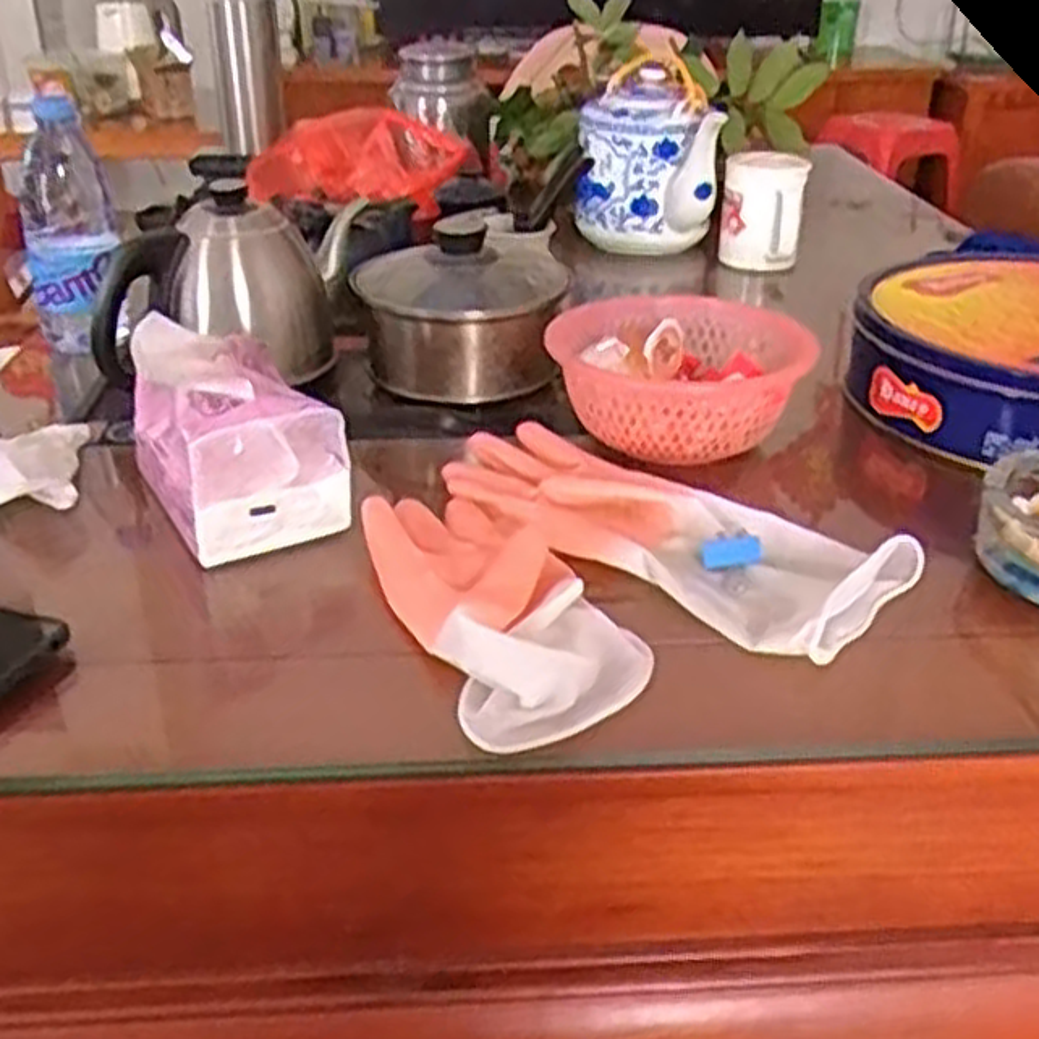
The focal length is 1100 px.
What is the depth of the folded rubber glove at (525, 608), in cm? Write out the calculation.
Edges: (374, 495), (525, 752)
Actual size ≈ 15.6 cm
Size in pixels = √((525 - 374)² + (752 - 495)²) = 298 px
Depth = focal length × actual size / size in pixels = 1100 × 15.6 / 298 = 57.6 cm
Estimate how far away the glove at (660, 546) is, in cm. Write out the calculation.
Edges: (442, 470), (887, 603)
Actual size ≈ 27.2 cm
Size in pixels = √((887 - 442)² + (603 - 470)²) = 464 px
Depth = focal length × actual size / size in pixels = 1100 × 27.2 / 464 = 64.5 cm
